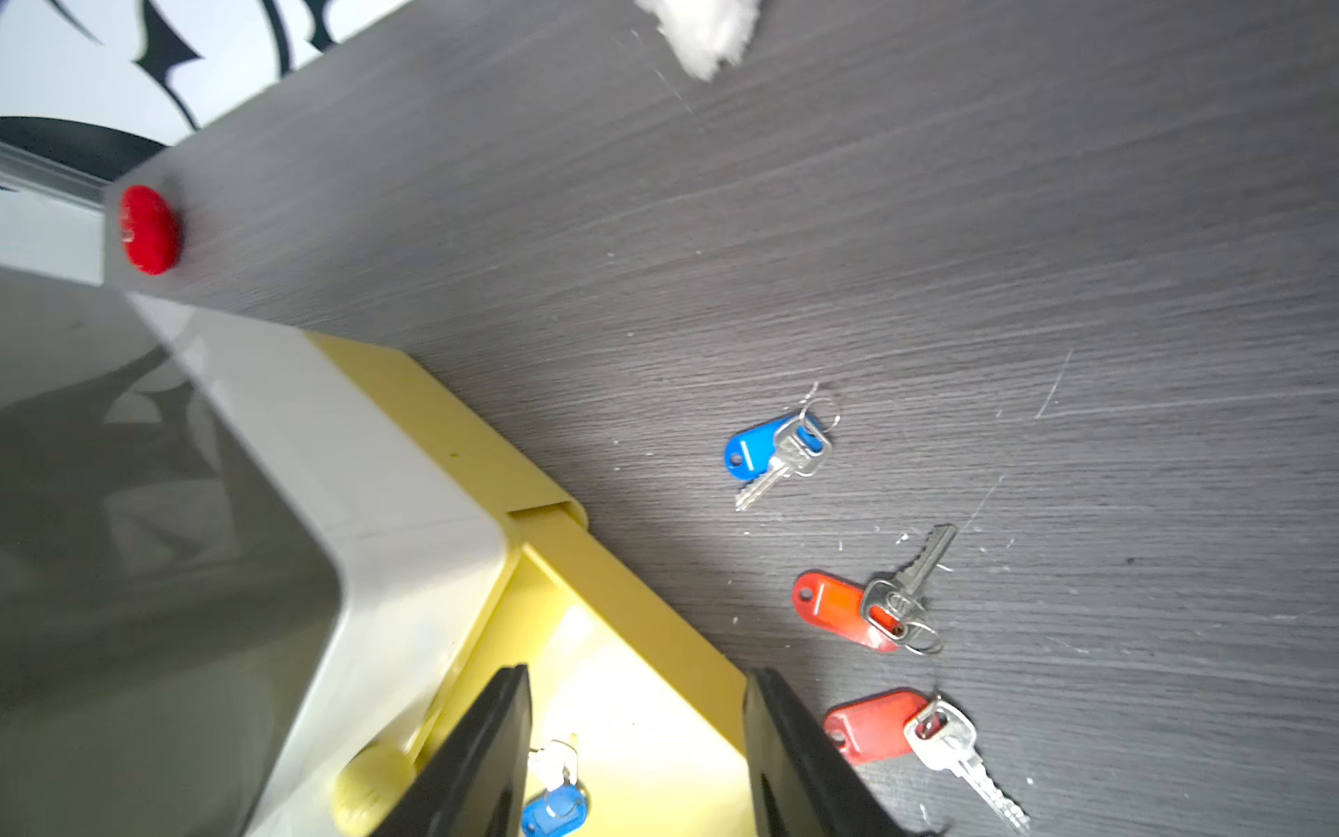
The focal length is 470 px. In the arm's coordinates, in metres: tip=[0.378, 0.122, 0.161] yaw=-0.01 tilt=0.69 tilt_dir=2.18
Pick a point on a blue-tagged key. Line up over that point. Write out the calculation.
Blue-tagged key: at (750, 448)
Going straight down, the gripper lands at: (784, 558)
Error right in the picture ≈ -0.014 m
Error up in the picture ≈ 0.050 m
Picture right, in the arm's axes = (cos(yaw), sin(yaw)) = (cos(-0.01), sin(-0.01)) = (1.000, -0.010)
Picture up, in the arm's axes = (-sin(yaw), cos(yaw)) = (0.010, 1.000)
Move = error right × picture right + error up × picture up = -0.014 × (1.000, -0.010) + 0.050 × (0.010, 1.000) = (-0.013, 0.050) m
Goal = tip + move = (0.378, 0.122) + (-0.013, 0.050) = (0.365, 0.172) m
Distance to move = √((-0.013)² + 0.050²) = 0.052 m
Lined up already (within 0.02 m)? 0.052 ≥ 0.02, so no
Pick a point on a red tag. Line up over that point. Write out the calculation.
Red tag: at (862, 725)
Going straight down, the gripper lands at: (784, 558)
Error right in the picture ≈ 0.034 m
Error up in the picture ≈ -0.066 m
Picture right, in the arm's axes = (cos(yaw), sin(yaw)) = (cos(-0.01), sin(-0.01)) = (1.000, -0.010)
Picture up, in the arm's axes = (-sin(yaw), cos(yaw)) = (0.010, 1.000)
Move = error right × picture right + error up × picture up = 0.034 × (1.000, -0.010) + (-0.066) × (0.010, 1.000) = (0.033, -0.066) m
Goal = tip + move = (0.378, 0.122) + (0.033, -0.066) = (0.411, 0.056) m
Distance to move = √(0.033² + (-0.066)²) = 0.074 m
Lined up already (within 0.02 m)? 0.074 ≥ 0.02, so no
